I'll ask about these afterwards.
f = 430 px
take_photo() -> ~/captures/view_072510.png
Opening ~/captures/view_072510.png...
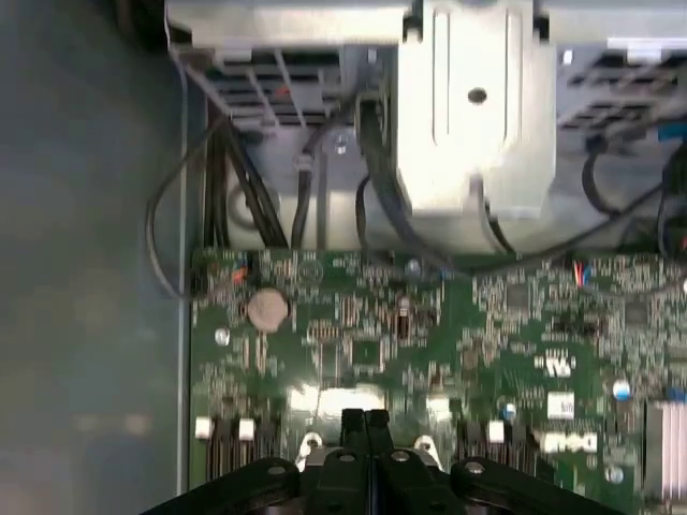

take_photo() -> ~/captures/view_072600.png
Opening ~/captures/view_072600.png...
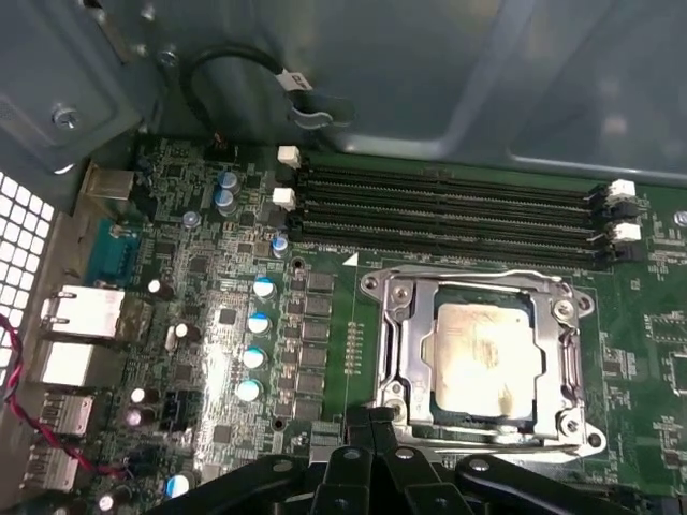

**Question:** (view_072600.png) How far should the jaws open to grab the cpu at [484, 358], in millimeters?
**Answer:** 47 millimetres.

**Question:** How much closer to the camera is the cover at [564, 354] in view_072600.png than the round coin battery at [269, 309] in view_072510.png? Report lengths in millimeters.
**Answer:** 33 millimetres.

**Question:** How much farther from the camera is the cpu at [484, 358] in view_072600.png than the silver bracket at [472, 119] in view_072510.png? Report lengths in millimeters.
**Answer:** 41 millimetres.

